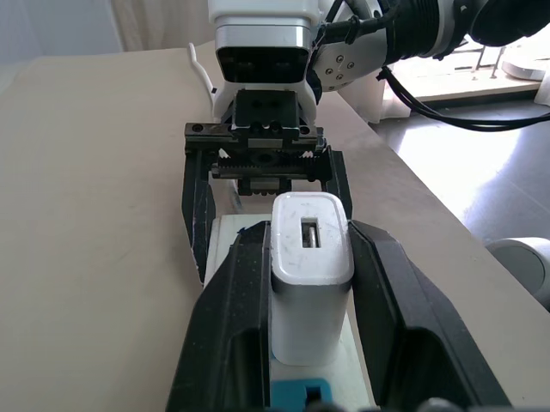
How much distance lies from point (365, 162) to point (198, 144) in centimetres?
14.8

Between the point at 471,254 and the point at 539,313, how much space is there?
4.3 cm

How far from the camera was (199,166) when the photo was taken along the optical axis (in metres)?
0.174

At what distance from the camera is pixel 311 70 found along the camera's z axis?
0.228 m

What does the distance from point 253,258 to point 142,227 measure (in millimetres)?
159

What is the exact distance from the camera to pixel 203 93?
0.386m

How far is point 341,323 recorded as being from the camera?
10.0 cm

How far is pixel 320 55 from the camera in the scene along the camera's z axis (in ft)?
0.768

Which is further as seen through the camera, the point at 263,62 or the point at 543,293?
the point at 543,293

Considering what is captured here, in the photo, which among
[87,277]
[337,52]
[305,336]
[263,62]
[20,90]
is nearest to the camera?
[305,336]

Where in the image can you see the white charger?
(308, 282)

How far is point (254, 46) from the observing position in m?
0.136

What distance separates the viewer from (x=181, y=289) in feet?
0.586

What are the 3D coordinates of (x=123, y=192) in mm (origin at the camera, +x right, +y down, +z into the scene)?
(-109, -11, 243)

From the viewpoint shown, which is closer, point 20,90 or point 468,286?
point 468,286

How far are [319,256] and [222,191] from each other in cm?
15.7

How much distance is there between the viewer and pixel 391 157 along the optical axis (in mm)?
275

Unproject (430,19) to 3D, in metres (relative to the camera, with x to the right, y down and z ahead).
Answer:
(0.112, -0.136, 0.241)
